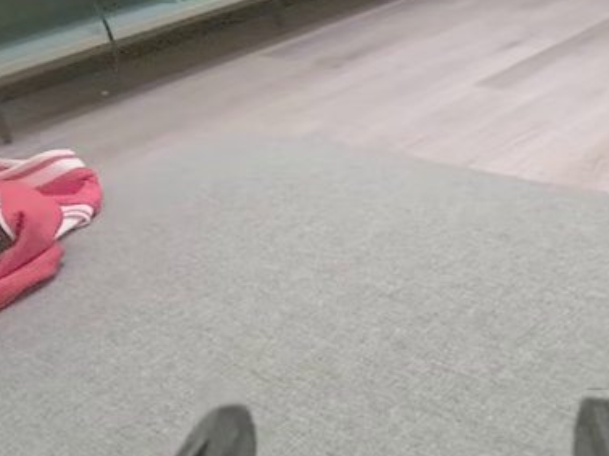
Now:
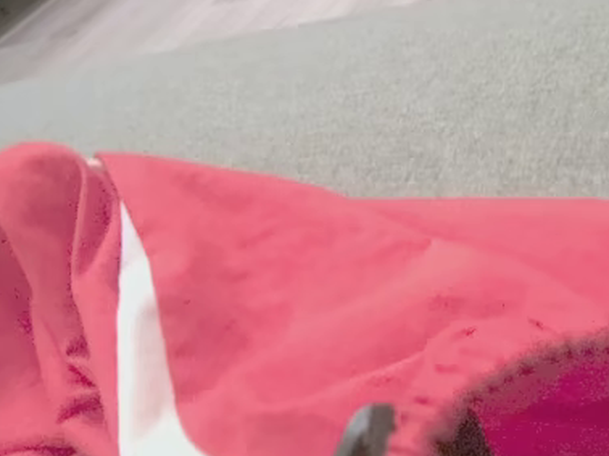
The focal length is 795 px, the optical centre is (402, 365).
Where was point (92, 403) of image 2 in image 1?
out of view
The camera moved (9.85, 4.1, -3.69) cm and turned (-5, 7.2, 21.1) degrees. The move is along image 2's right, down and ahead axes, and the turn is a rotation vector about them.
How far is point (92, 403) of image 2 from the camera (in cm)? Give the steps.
Match in image 1: out of view, so can't triangulate
Depth by eye ≈ 17.9 cm
